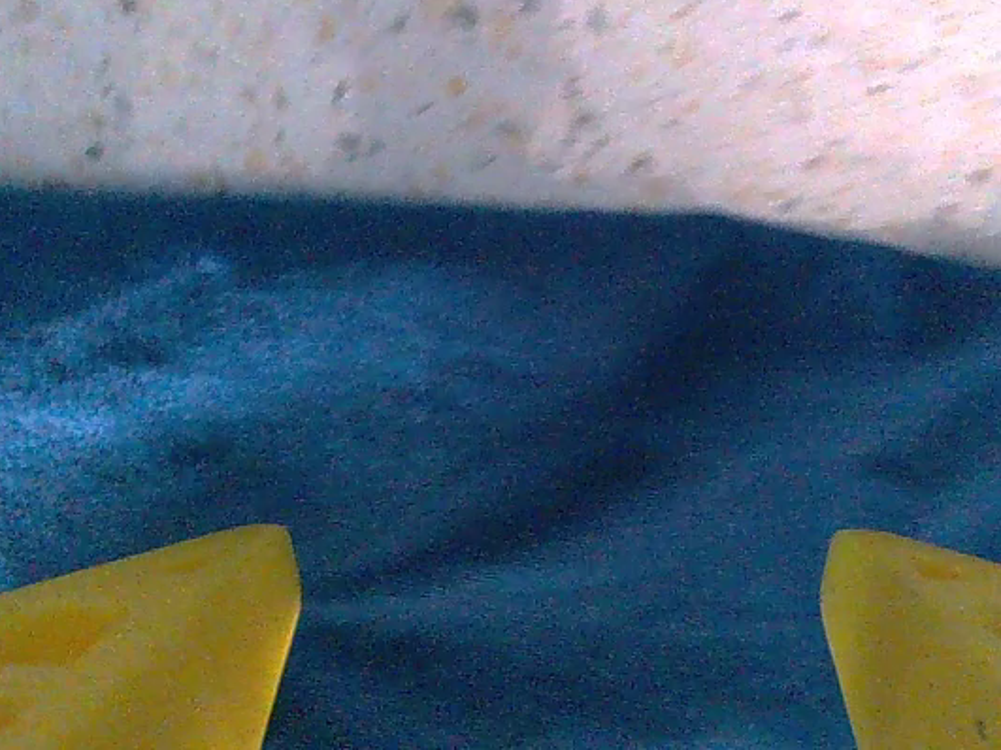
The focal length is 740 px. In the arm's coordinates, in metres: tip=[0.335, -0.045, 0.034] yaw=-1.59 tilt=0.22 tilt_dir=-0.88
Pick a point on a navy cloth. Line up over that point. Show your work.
Navy cloth: at (562, 449)
Going straight down, the gripper lands at: (536, 478)
Error right in the image: about 0.004 m
Error up in the image: about 0.005 m
Image right, in the arm's axes = (cos(yaw), sin(yaw)) = (cos(-1.59), sin(-1.59)) = (-0.019, -1.000)
Image up, in the arm's axes = (-sin(yaw), cos(yaw)) = (1.000, -0.019)
Move = error right * image right + error up * image up = 0.004 * (-0.019, -1.000) + 0.005 * (1.000, -0.019) = (0.005, -0.004) m
New position = tip + move = (0.335, -0.045) + (0.005, -0.004) = (0.340, -0.049) m
Length of the move = sqrt(0.005^2 + (-0.004)^2) = 0.006 m
Lined up before moving (within 0.02 m)? 0.006 < 0.02, so yes
